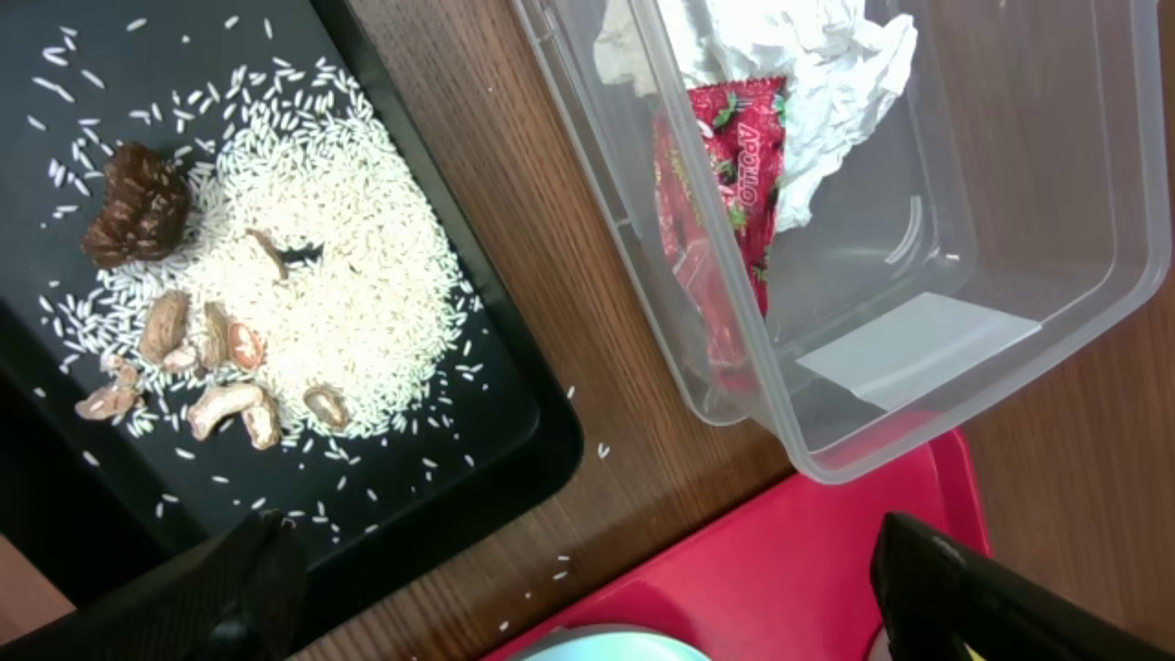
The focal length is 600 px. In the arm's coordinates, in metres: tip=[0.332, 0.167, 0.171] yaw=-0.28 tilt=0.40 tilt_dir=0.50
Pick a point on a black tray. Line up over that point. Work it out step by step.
Black tray: at (437, 513)
Going straight down, the gripper lands at: (468, 336)
Error right in the image: about -0.017 m
Error up in the image: about -0.083 m
Image right, in the arm's axes = (cos(yaw), sin(yaw)) = (cos(-0.28), sin(-0.28)) = (0.961, -0.276)
Image up, in the arm's axes = (-sin(yaw), cos(yaw)) = (0.276, 0.961)
Move = error right * image right + error up * image up = -0.017 * (0.961, -0.276) + (-0.083) * (0.276, 0.961) = (-0.039, -0.075) m
New position = tip + move = (0.332, 0.167) + (-0.039, -0.075) = (0.293, 0.092) m
Length of the move = sqrt((-0.039)^2 + (-0.075)^2) = 0.085 m
Lined up already (within 0.02 m)? 0.085 >= 0.02, so no
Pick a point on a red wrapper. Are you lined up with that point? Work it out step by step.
Red wrapper: at (737, 107)
Going straight down, the gripper lands at: (468, 336)
Error right in the image: about 0.111 m
Error up in the image: about 0.100 m
Image right, in the arm's axes = (cos(yaw), sin(yaw)) = (cos(-0.28), sin(-0.28)) = (0.961, -0.276)
Image up, in the arm's axes = (-sin(yaw), cos(yaw)) = (0.276, 0.961)
Move = error right * image right + error up * image up = 0.111 * (0.961, -0.276) + 0.100 * (0.276, 0.961) = (0.134, 0.065) m
New position = tip + move = (0.332, 0.167) + (0.134, 0.065) = (0.466, 0.232) m
Length of the move = sqrt(0.134^2 + 0.065^2) = 0.149 m
Lined up (within 0.02 m)? 0.149 >= 0.02, so no
